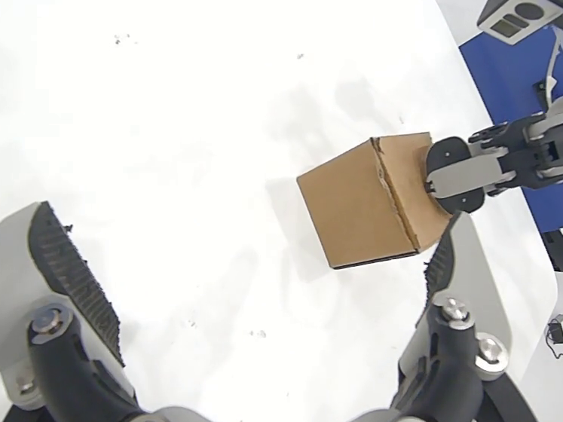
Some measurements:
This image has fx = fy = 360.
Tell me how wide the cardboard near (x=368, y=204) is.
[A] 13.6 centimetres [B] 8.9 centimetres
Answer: B
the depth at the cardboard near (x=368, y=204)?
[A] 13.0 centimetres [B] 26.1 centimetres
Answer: B
